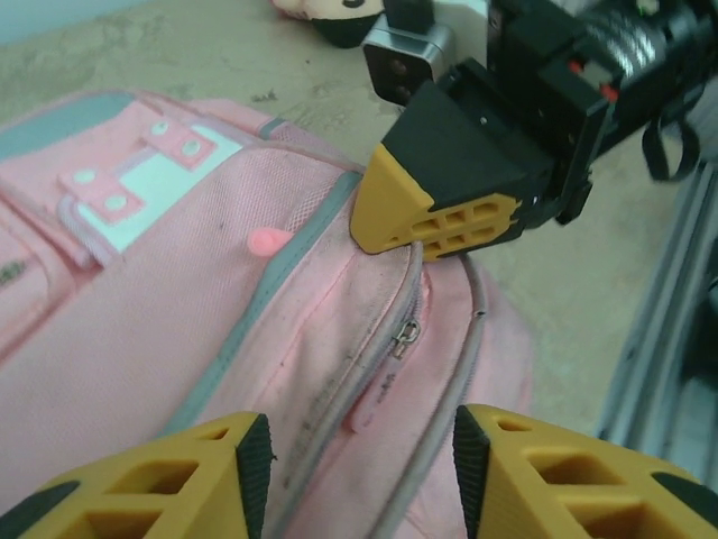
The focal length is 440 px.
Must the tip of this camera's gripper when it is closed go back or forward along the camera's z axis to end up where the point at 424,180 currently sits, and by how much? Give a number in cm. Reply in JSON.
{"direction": "forward", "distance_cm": 6.3}

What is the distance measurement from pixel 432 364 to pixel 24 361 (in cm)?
18.1

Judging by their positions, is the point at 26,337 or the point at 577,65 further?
the point at 26,337

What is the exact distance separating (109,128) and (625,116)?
1.016 feet

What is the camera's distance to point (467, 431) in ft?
0.274

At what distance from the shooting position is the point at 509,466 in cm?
6.5

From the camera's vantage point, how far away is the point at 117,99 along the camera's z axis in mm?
328

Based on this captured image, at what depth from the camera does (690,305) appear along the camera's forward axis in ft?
1.285

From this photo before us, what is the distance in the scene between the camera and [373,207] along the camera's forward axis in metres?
0.168

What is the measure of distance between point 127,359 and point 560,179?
0.201 metres

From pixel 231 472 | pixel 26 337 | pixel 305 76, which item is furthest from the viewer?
pixel 305 76

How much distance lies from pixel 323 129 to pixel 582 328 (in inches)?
12.69

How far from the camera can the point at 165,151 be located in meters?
0.295

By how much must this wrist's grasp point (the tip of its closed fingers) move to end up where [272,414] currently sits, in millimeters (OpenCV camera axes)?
(-33, 20, 71)

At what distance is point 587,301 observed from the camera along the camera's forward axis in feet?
1.264

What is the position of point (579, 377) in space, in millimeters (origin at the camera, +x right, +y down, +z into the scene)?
(173, 83, 337)

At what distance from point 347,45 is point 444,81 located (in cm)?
46.6

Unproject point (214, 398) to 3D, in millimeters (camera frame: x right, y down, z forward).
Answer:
(-54, 49, 168)

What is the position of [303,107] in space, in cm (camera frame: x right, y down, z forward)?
(-5.9, -18.5, 50.0)

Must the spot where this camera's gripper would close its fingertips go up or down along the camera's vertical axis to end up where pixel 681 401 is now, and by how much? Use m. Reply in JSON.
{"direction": "down", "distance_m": 0.067}

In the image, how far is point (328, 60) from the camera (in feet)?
1.871

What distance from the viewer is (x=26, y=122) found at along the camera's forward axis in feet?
0.980

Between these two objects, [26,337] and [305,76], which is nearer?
[26,337]

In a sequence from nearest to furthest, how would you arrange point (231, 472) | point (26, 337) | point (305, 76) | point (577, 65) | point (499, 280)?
point (231, 472) < point (577, 65) < point (26, 337) < point (499, 280) < point (305, 76)

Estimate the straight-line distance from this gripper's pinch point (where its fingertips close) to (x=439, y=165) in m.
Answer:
0.100

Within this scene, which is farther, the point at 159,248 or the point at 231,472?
the point at 159,248

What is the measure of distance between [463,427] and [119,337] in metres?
0.177
